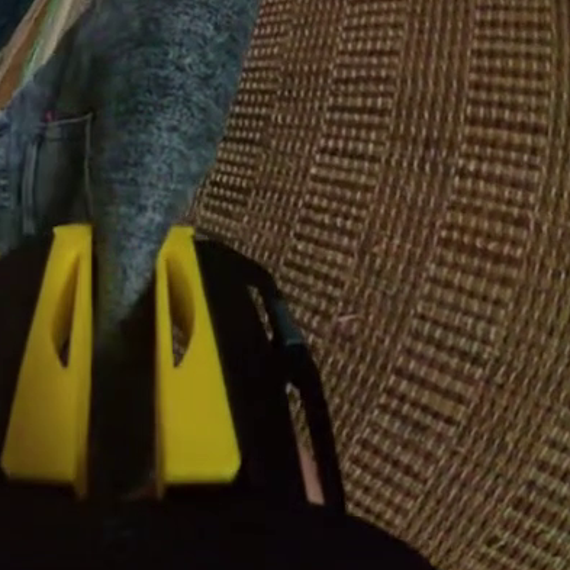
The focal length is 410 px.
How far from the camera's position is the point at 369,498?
18.0cm

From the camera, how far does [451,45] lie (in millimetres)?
174

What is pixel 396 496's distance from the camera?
6.84 inches

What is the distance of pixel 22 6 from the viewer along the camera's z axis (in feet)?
1.451

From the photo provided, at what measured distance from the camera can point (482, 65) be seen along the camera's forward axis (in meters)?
0.166

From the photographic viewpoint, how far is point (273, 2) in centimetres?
23.2
